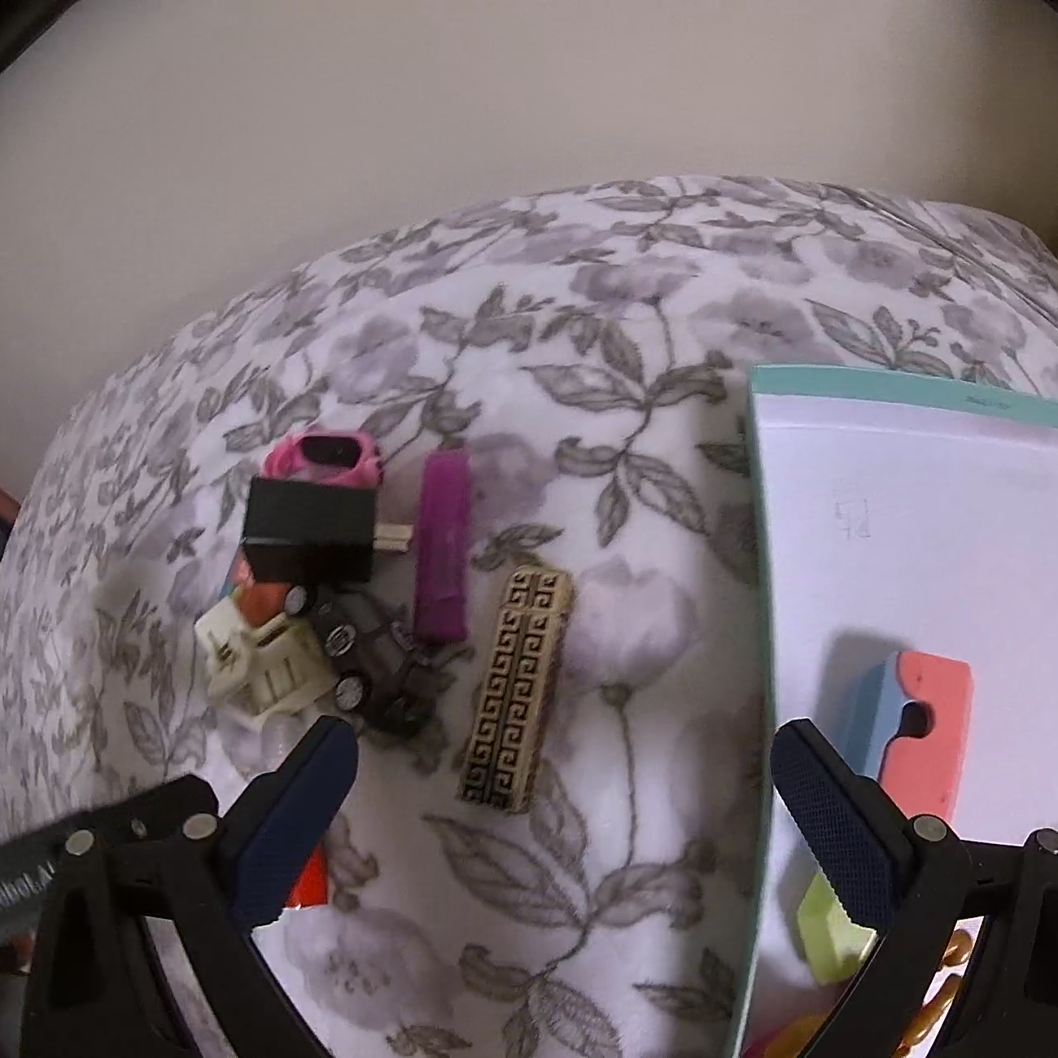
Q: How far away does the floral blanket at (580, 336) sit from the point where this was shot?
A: 22.3 cm.
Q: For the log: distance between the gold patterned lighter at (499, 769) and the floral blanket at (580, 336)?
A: 19.3 cm.
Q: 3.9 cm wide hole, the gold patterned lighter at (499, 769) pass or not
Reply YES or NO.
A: YES.
